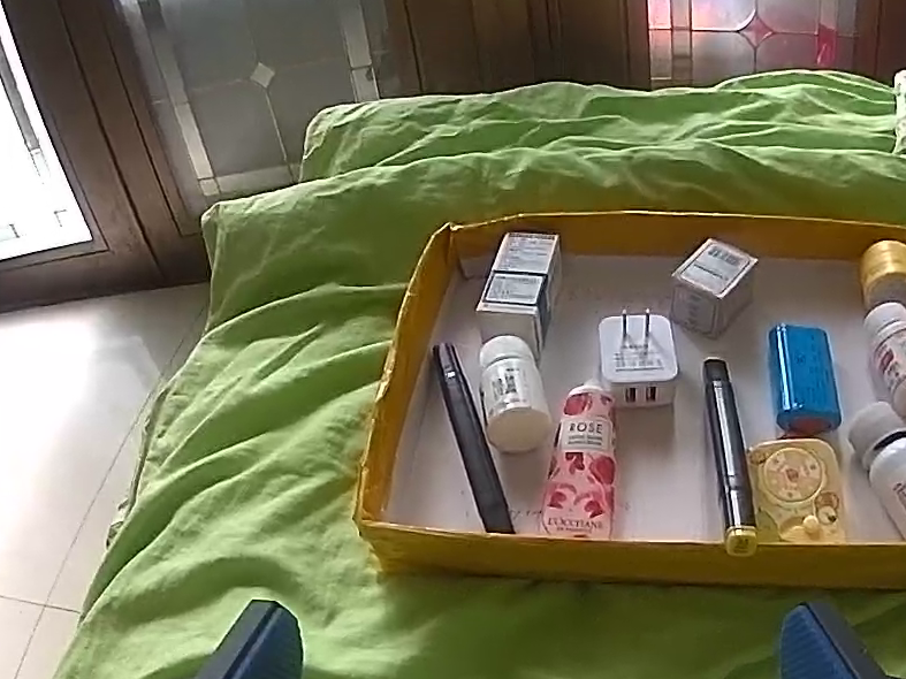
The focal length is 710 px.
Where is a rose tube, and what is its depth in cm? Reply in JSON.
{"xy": [580, 464], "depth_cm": 34.3}
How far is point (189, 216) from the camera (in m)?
1.303
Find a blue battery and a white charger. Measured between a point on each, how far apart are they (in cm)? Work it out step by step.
Blue battery: at (801, 373), depth ≈ 36.1 cm
White charger: at (639, 367), depth ≈ 36.6 cm
Gap across the image ≈ 8.8 cm
Depth gap = 36.6 - 36.1 = 0.5 cm
Total distance = √(gap across the image² + depth gap²) = √(8.8² + 0.5²) = 8.8 cm
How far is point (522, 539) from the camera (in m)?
0.292
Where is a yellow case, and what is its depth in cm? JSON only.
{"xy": [796, 489], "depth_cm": 31.0}
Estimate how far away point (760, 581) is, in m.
0.299
